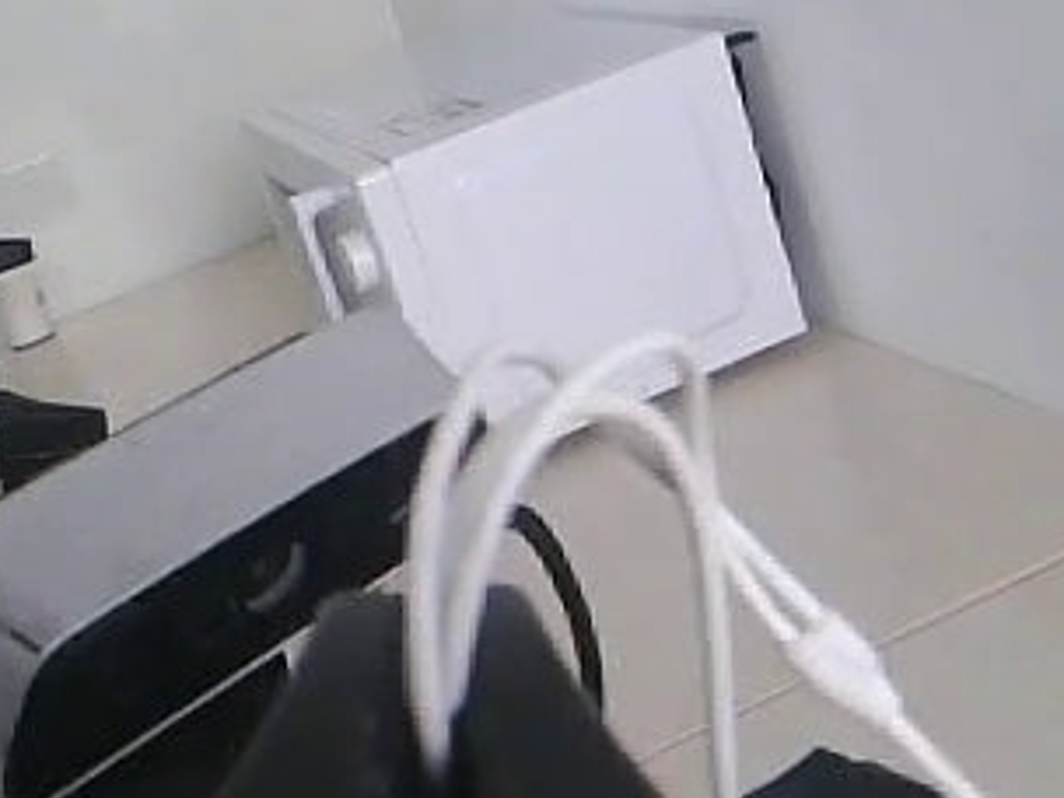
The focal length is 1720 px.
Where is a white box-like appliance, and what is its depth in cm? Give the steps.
Location: (537, 183)
Endpoints: (314, 272), (757, 155)
Apparent span = sqrt((757 - 314)**2 + (272 - 155)**2) = 458 px
Real span ~ 35.0 cm
Distance from the camera = focal length * real span / apparent span = 1720 * 35.0 / 458 = 131.4 cm
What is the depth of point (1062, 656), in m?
0.856
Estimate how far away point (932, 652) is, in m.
0.891
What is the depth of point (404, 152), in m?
1.248
